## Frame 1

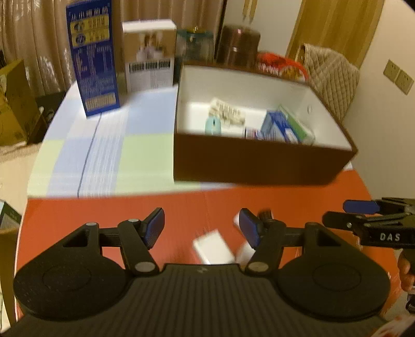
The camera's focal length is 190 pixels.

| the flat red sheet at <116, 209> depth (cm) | 29 |
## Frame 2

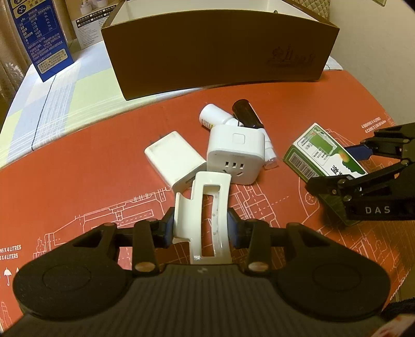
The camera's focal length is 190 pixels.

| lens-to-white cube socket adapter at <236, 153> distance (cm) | 15 |
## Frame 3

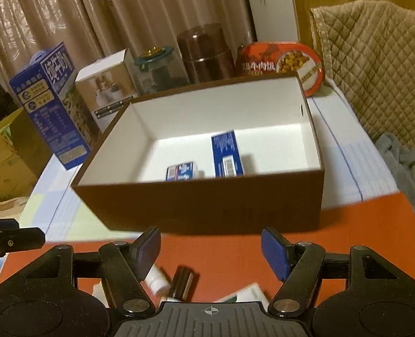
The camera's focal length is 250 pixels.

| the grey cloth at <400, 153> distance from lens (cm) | 61 |
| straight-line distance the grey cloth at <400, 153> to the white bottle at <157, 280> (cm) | 73 |
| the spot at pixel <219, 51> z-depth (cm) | 51 |
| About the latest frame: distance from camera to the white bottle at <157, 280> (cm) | 31 |
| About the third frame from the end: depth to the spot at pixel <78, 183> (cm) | 30 |
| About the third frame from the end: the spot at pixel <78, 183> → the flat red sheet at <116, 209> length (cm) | 10 |
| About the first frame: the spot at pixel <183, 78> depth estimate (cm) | 42 |
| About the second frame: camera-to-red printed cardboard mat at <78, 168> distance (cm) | 20 |
